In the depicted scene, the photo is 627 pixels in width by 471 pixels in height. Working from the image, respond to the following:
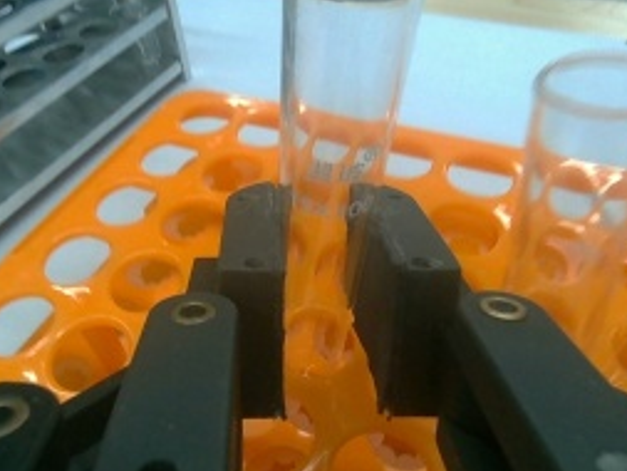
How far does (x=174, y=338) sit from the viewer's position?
6.8 cm

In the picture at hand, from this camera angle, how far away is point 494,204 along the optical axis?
14.6 centimetres

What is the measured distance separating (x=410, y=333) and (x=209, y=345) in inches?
1.20

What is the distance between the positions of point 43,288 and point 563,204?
0.117 m

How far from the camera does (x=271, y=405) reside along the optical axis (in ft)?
0.268

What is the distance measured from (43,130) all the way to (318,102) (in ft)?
0.617

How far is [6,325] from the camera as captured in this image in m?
0.133

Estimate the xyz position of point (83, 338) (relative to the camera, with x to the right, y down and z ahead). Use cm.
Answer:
(-5.3, 2.4, 12.1)

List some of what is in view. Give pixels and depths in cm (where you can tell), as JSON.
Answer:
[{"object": "clear glass test tube", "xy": [348, 75]}, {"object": "orange rack", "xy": [125, 204], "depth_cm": 15.6}]

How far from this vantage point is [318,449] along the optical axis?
3.96 inches

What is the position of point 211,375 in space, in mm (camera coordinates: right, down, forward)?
(-12, 16, 61)

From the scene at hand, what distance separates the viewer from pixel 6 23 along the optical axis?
185mm

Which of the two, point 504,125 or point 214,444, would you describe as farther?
point 504,125

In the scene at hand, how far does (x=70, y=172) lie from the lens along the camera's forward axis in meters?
0.236

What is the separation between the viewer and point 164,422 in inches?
2.12

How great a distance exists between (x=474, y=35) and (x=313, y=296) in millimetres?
270

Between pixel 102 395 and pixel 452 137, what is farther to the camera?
pixel 452 137
